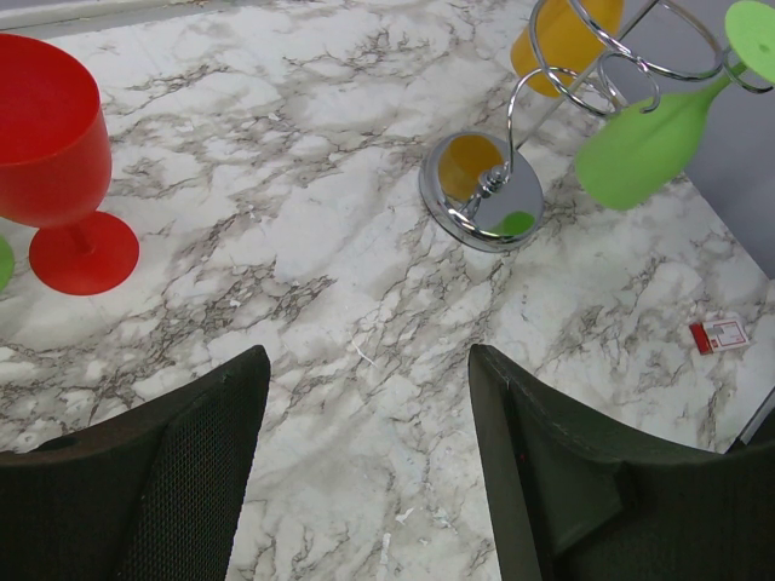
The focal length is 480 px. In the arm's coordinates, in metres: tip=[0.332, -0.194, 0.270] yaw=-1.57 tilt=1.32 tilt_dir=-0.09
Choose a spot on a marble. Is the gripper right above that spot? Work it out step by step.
Marble: at (273, 126)
Going straight down, the gripper lands at: (277, 451)
Offset right in the image ≈ -0.034 m
Offset up in the image ≈ 0.309 m
Image right, in the arm's axes = (cos(yaw), sin(yaw)) = (cos(-1.57), sin(-1.57)) = (0.001, -1.000)
Image up, in the arm's axes = (-sin(yaw), cos(yaw)) = (1.000, 0.001)
Move = offset right * image right + offset up * image up = -0.034 * (0.001, -1.000) + 0.309 * (1.000, 0.001) = (0.309, 0.034) m
Goal = tip + move = (0.332, -0.194) + (0.309, 0.034) = (0.641, -0.160) m
Distance to move = sqrt(0.309^2 + 0.034^2) = 0.311 m
Lined up (within 0.02 m)? 0.311 >= 0.02, so no
